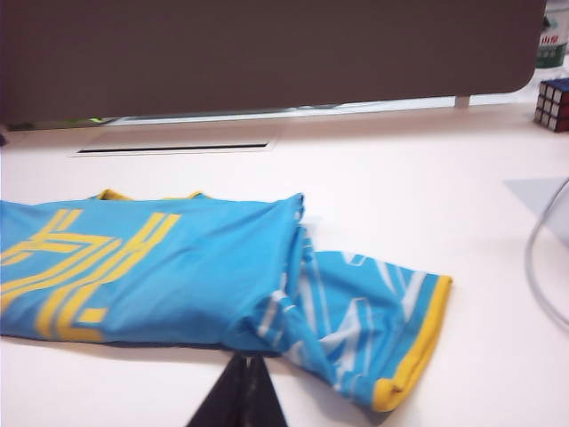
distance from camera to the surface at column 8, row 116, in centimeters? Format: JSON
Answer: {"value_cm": 90.5}
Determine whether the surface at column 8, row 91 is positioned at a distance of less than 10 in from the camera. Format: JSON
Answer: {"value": false}
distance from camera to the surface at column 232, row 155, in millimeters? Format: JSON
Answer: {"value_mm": 650}
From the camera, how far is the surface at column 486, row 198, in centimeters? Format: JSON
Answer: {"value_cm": 44.9}
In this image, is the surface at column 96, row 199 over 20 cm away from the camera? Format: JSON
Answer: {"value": true}
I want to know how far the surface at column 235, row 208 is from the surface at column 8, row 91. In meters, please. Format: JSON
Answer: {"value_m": 0.714}
